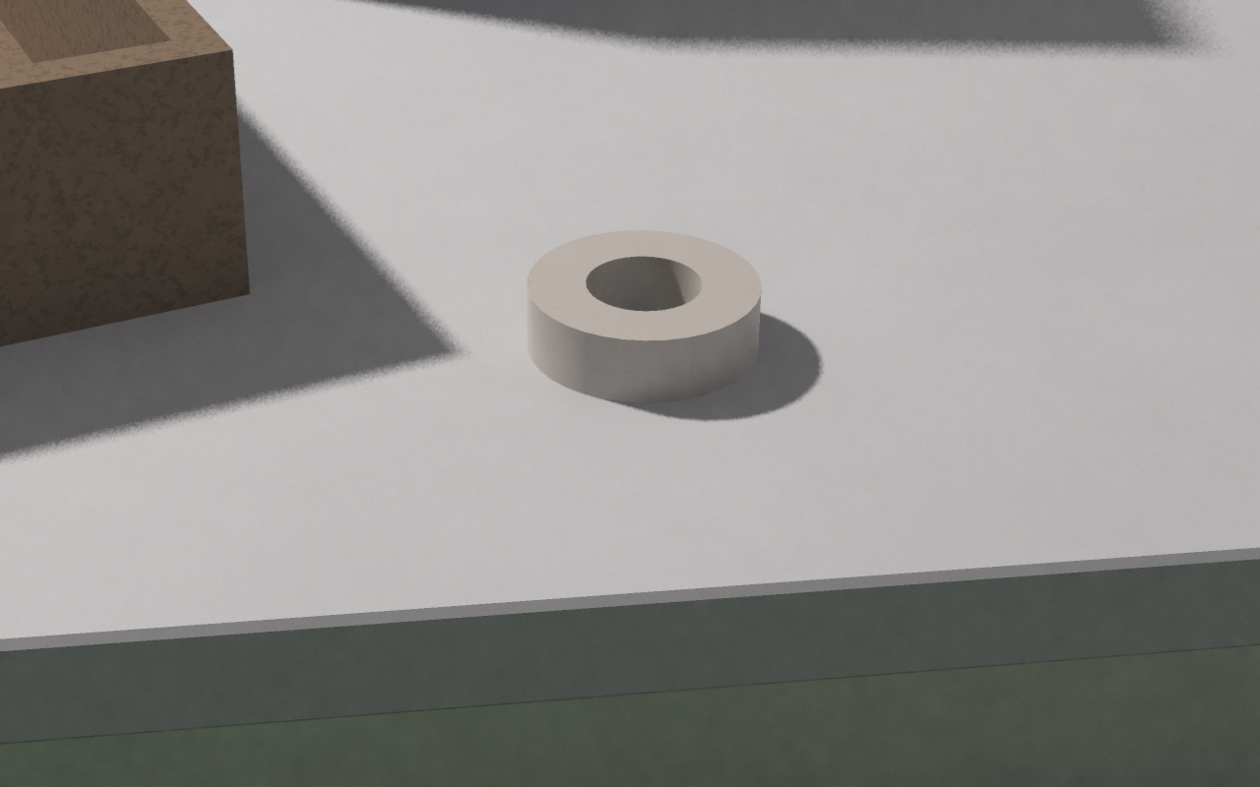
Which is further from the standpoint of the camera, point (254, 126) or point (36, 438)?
point (254, 126)

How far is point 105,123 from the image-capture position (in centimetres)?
64.5

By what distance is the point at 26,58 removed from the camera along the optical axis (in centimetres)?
82.7

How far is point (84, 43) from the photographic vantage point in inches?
29.52

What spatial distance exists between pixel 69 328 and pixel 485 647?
177 millimetres

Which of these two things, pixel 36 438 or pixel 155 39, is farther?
pixel 155 39

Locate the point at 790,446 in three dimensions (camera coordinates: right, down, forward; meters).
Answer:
(0.042, 0.014, 0.625)

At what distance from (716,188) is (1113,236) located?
123 mm

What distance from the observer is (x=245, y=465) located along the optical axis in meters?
0.612

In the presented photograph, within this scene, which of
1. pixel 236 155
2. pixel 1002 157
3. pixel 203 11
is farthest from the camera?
pixel 203 11

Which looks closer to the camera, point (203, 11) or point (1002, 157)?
point (1002, 157)

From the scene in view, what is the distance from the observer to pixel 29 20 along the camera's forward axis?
0.815 meters

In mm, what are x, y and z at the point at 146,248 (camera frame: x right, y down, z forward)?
(-134, -40, 668)

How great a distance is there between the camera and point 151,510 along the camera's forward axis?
593 millimetres

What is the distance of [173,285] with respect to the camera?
678mm

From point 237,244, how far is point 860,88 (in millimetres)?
247

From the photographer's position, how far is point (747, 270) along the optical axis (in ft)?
2.191

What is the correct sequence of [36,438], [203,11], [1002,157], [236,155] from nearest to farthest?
[36,438]
[236,155]
[1002,157]
[203,11]

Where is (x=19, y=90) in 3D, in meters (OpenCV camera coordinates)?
(-0.159, -0.079, 0.630)

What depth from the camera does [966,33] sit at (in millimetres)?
870

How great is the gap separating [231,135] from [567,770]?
111.8 centimetres

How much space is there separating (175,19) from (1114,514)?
0.949ft
